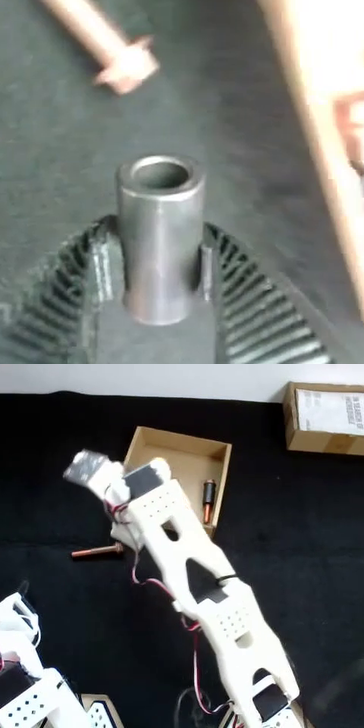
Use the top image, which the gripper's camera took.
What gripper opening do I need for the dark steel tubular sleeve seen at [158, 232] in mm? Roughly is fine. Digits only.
19
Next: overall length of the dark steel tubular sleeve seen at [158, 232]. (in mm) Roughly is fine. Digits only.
42
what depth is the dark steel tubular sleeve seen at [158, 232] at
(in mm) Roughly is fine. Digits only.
118
